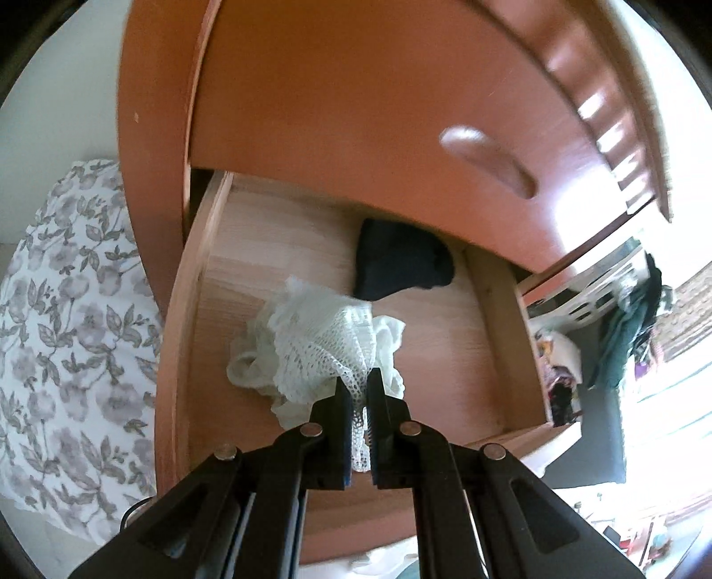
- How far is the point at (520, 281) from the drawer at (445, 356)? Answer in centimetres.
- roughly 15.4 cm
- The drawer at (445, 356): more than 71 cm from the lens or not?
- no
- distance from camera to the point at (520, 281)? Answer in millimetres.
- Approximately 319 mm.
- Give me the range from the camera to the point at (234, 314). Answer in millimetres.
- Approximately 204 mm.
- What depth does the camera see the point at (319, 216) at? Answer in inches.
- It's 11.5 in away.
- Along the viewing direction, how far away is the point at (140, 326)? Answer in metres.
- Depth: 0.297 m.
